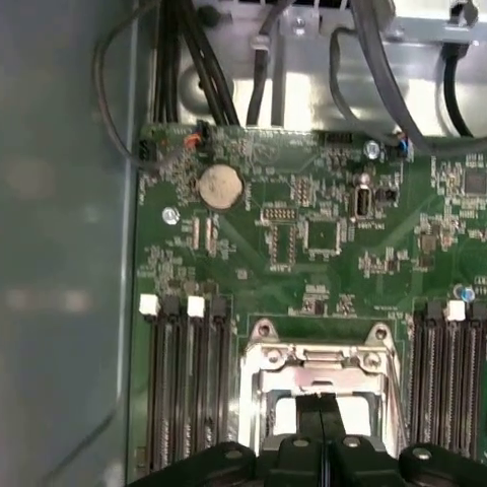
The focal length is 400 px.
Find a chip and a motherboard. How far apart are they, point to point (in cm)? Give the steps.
Chip: at (475, 180), depth ≈ 19.5 cm
Motherboard: at (301, 237), depth ≈ 19.2 cm
Gap across the image ≈ 8.9 cm
Depth gap = 19.5 - 19.2 = 0.3 cm
Straight-line distance = √(gap across the image² + depth gap²) = √(8.9² + 0.3²) = 8.9 cm
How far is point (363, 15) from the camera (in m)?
0.122
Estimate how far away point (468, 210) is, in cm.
19.5
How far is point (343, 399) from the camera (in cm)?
18.3
